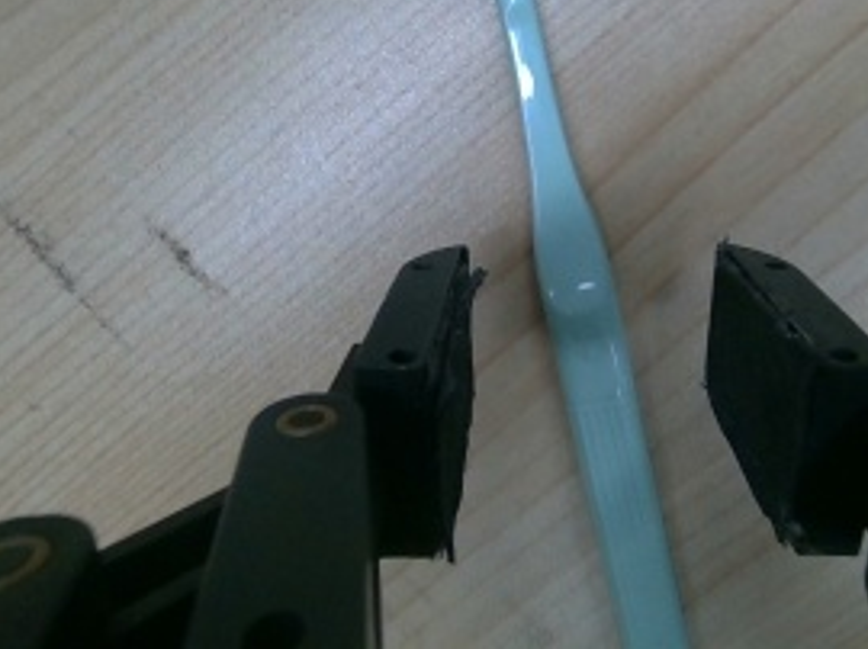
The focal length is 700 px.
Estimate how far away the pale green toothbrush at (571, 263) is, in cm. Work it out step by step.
Real size ~ 1.2 cm
Edge pixels: (538, 270), (607, 256)
Size in pixels = sqrt((607 - 538)**2 + (270 - 256)**2) = 70 px
Distance from the camera = focal length * real size / size in pixels = 700 * 1.2 / 70 = 12.0 cm
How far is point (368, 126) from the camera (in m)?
0.122
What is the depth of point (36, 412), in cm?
13.6
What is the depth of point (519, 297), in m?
0.127
